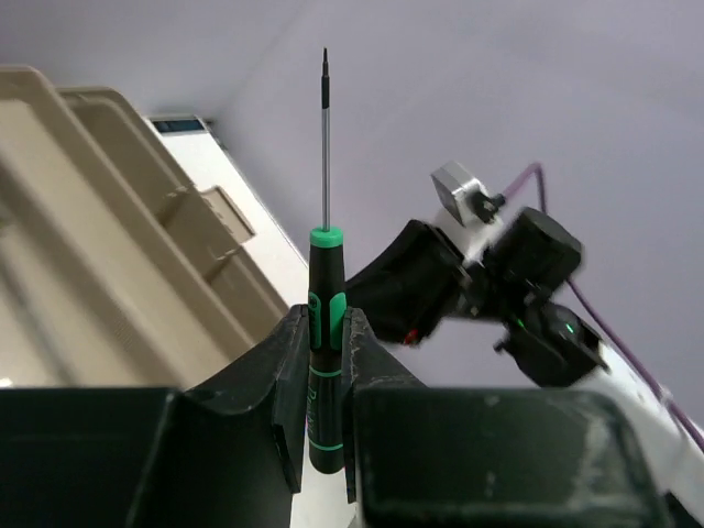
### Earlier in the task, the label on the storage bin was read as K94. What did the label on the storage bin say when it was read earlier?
The storage bin's label was read as K94.

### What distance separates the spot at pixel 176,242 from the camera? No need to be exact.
About 0.60 m from the camera.

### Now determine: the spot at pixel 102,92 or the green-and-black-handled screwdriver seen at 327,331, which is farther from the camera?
Looks like the spot at pixel 102,92.

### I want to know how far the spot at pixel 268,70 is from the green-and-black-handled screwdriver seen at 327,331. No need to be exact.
My estimate is 0.77 m.

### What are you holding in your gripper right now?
A green-and-black screwdriver

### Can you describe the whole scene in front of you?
My dark gripper fingers are holding a green-and-black screwdriver with its tip pointing up in the image. Behind it on the left is a beige tray-like object with raised edges, and on the right is a blurry black-and-white robotic arm with a purple cable. The background is a plain pale grey-lilac surface.

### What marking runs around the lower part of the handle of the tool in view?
Thin green rings

